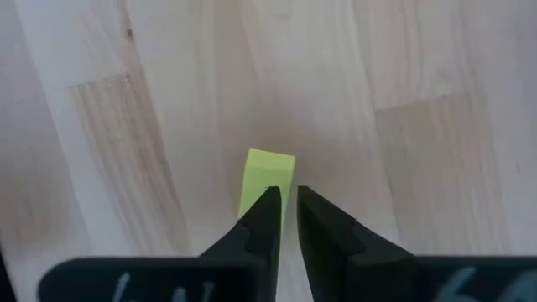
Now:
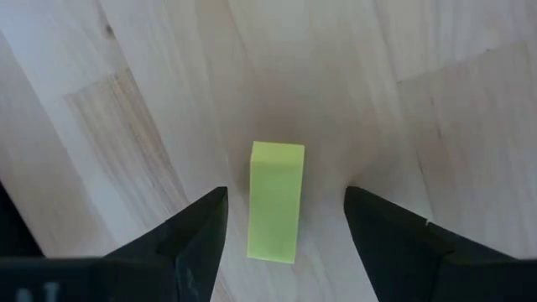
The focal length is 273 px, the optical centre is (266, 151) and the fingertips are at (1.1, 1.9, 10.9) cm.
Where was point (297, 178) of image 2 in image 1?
[286, 183]
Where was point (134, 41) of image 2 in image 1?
[152, 46]
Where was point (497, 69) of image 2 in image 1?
[451, 110]
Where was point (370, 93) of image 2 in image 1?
[352, 118]
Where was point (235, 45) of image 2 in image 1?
[245, 66]
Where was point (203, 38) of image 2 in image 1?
[217, 54]
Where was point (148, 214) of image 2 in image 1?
[133, 211]
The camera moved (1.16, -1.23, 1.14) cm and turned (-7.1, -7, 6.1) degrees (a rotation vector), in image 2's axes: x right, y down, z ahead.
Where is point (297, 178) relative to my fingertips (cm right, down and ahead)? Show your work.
Same point in image 1: (286, 183)
Lens distortion: small
Corrected for the turn = (286, 183) rotated by (7.1, 7, -6.1) degrees = (321, 145)
Shift in y = 145 - 178 = -33 px
Pixels from centre = 145 - 151 = -6 px
Depth = (focal length * move down - pixels from centre * move ahead) / shift = (273 * (-1.23) - (-6) * 1.14) / (-33) = (-335.79 - (-6.84)) / (-33) = -328.95 / (-33) = 10.0 cm
Right of the camera = (x - centre x) * depth / focal length = (297 - 266) * 10.0 / 273 = 1.1 cm
Down from the camera = (y - centre y) * depth / focal length = (178 - 151) * 10.0 / 273 = 1.0 cm
From the fingertips = (right, down, depth) - fingertips = (1.1, 1.0, 10.0) - (1.1, 1.9, 10.9) = (0.0, -0.9, -0.9) cm
Between the fingers? maybe
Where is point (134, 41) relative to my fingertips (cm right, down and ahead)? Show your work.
Same point in image 1: (152, 46)
Lens distortion: small
Corrected for the turn = (152, 46) rotated by (7.1, 7, -6.1) degrees = (172, 22)
Shift in x = 172 - 134 = 38 px
Pixels from centre = 172 - 266 = -94 px
Depth = (focal length * move right - pixels from centre * move ahead) / shift = (273 * 1.16 - (-94) * 1.14) / 38 = (316.68 - (-107.16)) / 38 = 423.84 / 38 = 11.2 cm
Right of the camera = (x - centre x) * depth / focal length = (134 - 266) * 11.2 / 273 = -5.4 cm
Down from the camera = (y - centre y) * depth / focal length = (41 - 151) * 11.2 / 273 = -4.5 cm
From the fingertips = (right, down, depth) - fingertips = (-5.4, -4.5, 11.2) - (1.1, 1.9, 10.9) = (-6.5, -6.4, 0.3) cm
Between the fingers? no
